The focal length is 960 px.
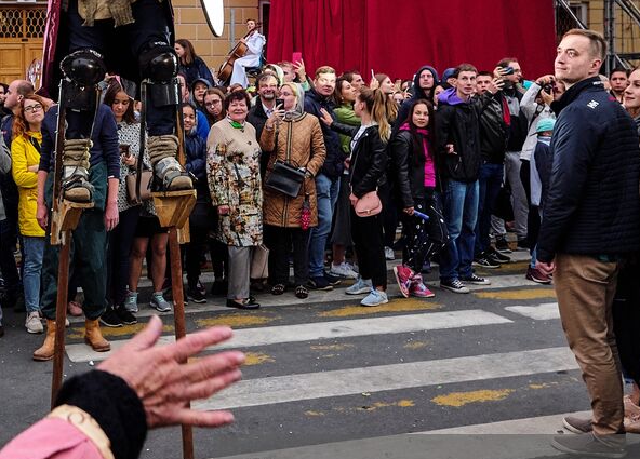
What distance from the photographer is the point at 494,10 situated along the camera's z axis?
1702 cm

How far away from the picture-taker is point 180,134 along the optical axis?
4455 millimetres

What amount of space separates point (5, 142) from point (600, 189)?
16.7 feet

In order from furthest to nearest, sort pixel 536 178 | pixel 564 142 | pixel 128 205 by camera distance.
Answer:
pixel 536 178 → pixel 128 205 → pixel 564 142

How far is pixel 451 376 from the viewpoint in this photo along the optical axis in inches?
255

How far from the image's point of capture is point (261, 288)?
30.5 ft

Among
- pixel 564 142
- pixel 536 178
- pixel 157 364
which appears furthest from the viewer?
pixel 536 178

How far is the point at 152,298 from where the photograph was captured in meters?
8.54

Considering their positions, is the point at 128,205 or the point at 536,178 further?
the point at 536,178

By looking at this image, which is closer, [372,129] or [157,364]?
[157,364]

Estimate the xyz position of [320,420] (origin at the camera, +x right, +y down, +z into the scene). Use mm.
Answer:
(-13, 1067, 5566)

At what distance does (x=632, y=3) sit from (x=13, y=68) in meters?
12.7

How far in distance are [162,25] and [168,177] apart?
2.82 ft

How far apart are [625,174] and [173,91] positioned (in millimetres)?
2242

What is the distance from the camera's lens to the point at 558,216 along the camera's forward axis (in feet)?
16.0

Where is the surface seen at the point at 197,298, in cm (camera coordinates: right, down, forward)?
(-115, 63, 892)

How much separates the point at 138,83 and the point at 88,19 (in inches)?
18.5

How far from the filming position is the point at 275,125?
889 cm

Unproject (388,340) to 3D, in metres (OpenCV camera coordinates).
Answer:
(0.49, 0.81, 7.35)

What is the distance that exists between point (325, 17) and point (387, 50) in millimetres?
1166

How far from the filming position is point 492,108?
32.7 feet

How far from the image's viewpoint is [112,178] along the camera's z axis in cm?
623
